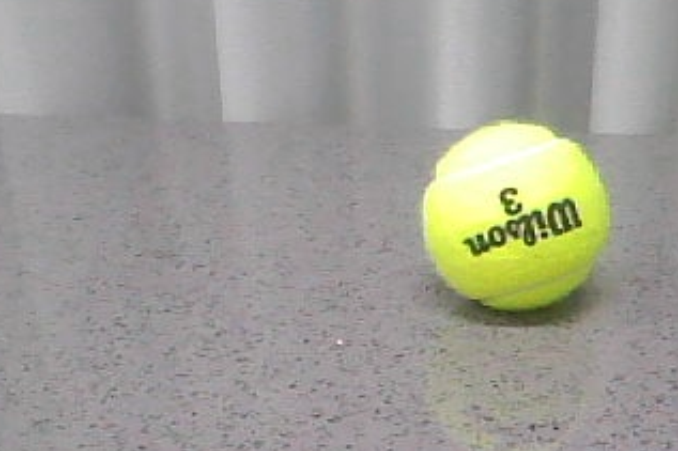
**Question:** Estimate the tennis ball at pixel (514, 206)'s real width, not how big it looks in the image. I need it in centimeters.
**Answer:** 6.5

